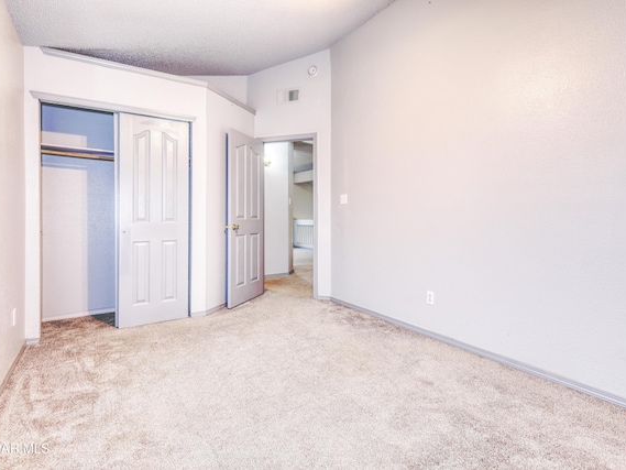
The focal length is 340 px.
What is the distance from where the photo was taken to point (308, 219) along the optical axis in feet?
38.0

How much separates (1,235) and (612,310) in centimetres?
360

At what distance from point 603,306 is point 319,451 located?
68.8 inches

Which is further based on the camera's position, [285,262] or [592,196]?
[285,262]

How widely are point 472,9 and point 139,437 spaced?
3.40 metres

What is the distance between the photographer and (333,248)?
4.00 meters

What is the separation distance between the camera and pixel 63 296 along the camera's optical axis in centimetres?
347

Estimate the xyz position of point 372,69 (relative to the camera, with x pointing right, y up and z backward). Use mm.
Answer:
(607, 1675, -3392)

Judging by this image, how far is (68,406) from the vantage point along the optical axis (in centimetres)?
185

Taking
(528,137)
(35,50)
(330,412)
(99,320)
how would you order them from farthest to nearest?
(99,320), (35,50), (528,137), (330,412)

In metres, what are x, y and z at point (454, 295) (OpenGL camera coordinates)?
(1.14, -0.48, -2.66)

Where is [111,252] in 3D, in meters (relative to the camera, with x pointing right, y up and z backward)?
(-2.15, -0.19, -3.67)

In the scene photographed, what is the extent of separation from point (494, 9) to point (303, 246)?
9.09 meters

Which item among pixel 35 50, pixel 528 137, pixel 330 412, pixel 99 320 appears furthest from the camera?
pixel 99 320

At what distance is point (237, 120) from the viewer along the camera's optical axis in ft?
13.1

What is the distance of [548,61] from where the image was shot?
6.71ft

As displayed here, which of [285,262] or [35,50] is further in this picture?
[285,262]

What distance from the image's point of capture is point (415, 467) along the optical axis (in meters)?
1.35

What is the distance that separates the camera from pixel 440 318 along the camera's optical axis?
278 centimetres

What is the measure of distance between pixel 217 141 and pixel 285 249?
8.88ft

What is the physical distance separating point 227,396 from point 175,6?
2.94 m

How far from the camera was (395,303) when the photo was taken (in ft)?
10.5

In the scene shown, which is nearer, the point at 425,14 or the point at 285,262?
the point at 425,14
